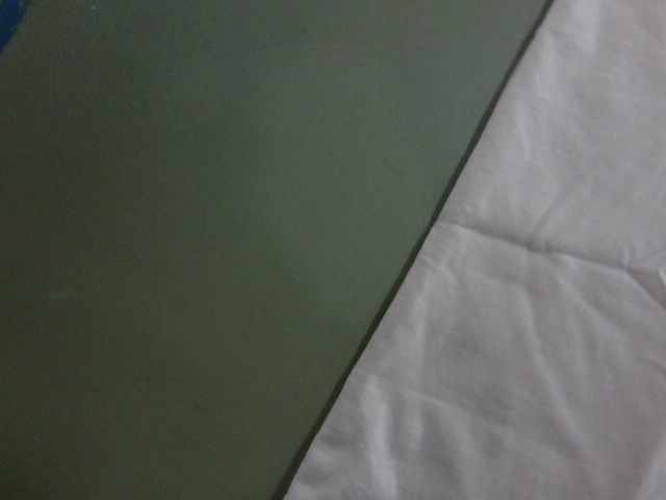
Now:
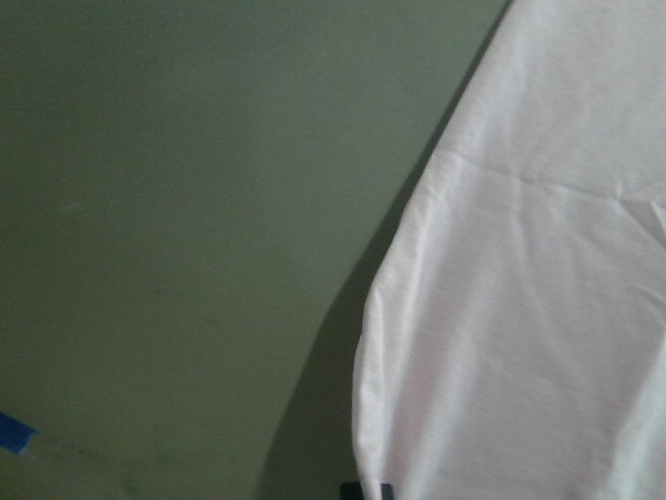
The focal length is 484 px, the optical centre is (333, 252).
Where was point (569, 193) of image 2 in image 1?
[576, 261]
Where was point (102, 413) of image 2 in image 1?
out of view
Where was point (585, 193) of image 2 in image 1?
[591, 261]
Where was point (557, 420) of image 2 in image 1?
[569, 494]
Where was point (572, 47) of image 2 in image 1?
[574, 117]
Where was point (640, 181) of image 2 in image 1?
[646, 249]
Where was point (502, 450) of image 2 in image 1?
out of view
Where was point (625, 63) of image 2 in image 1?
[628, 132]
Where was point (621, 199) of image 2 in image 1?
[629, 268]
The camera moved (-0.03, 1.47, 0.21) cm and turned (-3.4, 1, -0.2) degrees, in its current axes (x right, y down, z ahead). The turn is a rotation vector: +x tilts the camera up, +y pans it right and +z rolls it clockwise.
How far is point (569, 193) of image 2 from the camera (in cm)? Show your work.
Match in image 1: (576, 261)
Lens distortion: small
Corrected for the turn = (576, 261) rotated by (3.4, -1, 0.2) degrees = (566, 233)
Parallax in y = 233 − 193 = 40 px
Pixels from centre = 233 − 252 = -19 px
Depth = (focal length × move down − pixels from centre × move ahead) ÷ parallax = (484 × 1.47 − (-19) × 0.21) ÷ 40 = (711.48 − (-3.99)) ÷ 40 = 715.47 ÷ 40 = 17.9 cm
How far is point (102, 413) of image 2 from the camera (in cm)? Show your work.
Match in image 1: out of view, so can't triangulate
Depth ≈ 16.5 cm
